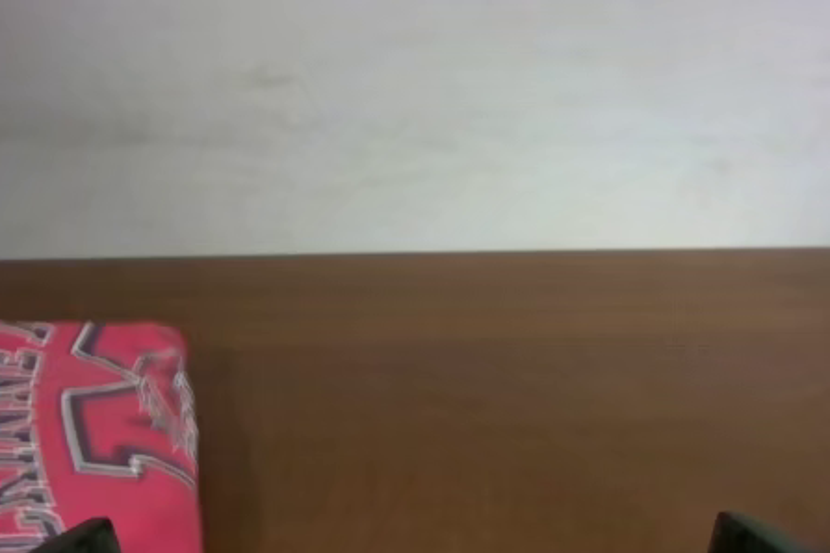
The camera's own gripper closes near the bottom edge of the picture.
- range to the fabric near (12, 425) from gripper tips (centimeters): 28.4
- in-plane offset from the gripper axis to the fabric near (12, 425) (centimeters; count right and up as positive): (-20.1, -9.8)
